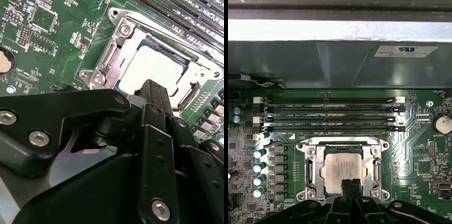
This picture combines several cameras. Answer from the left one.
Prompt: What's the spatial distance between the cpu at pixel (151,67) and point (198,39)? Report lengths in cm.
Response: About 4.2 centimetres

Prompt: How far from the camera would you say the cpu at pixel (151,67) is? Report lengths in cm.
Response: About 18.6 centimetres

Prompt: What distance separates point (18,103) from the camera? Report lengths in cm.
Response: About 8.3 centimetres

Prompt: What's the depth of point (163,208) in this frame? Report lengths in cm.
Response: About 6.3 centimetres

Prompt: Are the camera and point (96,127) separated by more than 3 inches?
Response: Yes

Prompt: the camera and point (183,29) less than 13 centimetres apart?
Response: No

